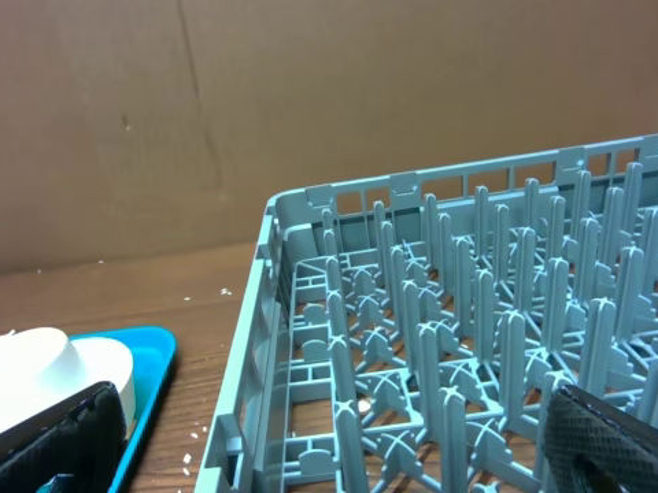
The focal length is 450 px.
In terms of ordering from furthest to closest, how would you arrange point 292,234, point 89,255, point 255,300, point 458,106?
point 89,255 → point 458,106 → point 292,234 → point 255,300

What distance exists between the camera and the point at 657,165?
49.1cm

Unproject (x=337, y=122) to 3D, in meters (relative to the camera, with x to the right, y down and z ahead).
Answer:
(0.012, -0.161, 0.579)

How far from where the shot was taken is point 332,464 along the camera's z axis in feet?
0.899

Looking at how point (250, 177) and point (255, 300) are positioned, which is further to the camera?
point (250, 177)

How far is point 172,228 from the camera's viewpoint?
2.119 ft

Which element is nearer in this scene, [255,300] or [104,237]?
[255,300]

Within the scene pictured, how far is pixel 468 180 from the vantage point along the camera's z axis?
494 millimetres

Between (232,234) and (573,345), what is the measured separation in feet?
1.515

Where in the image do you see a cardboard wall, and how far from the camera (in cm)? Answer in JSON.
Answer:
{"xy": [309, 123], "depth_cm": 57.8}

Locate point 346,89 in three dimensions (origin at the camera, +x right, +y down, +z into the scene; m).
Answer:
(0.022, -0.198, 0.560)

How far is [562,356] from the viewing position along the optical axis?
33.0 centimetres

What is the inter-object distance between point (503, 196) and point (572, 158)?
0.279 ft

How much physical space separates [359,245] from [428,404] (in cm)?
26.6

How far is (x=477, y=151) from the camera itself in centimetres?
59.6

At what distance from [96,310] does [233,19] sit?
0.383 m

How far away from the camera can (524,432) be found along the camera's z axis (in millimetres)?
288

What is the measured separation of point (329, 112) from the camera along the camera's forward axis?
57.3 cm
